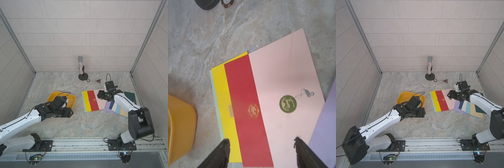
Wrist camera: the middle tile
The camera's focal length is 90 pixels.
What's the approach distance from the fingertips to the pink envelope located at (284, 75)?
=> ~10.8 cm
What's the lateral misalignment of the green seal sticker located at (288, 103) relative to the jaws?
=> 4.9 cm right
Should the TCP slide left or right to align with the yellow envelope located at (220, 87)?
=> left
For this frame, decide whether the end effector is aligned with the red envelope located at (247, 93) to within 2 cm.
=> no
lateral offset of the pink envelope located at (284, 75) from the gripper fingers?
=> 4.2 cm right
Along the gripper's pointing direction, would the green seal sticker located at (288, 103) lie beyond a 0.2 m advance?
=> no
